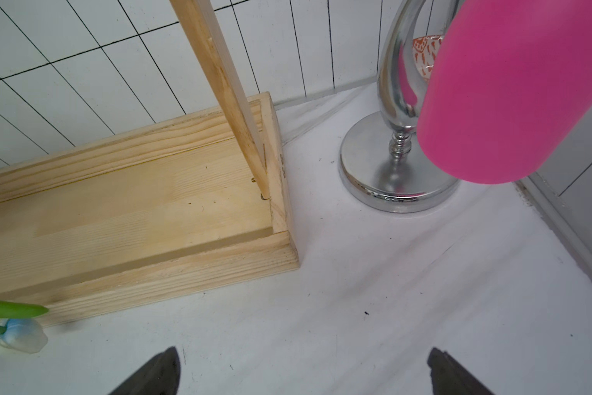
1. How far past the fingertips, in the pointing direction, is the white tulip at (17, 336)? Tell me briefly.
Approximately 0.109 meters.
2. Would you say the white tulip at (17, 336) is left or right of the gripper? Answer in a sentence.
For the white tulip at (17, 336), it's left.
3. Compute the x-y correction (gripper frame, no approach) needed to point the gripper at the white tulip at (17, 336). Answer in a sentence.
It's 0.272 meters left and 0.115 meters down.
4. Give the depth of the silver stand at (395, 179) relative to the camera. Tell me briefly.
Maybe 0.295 meters.
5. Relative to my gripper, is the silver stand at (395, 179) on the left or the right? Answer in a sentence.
Pretty sure it's right.
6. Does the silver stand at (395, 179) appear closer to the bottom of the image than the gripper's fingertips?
No.
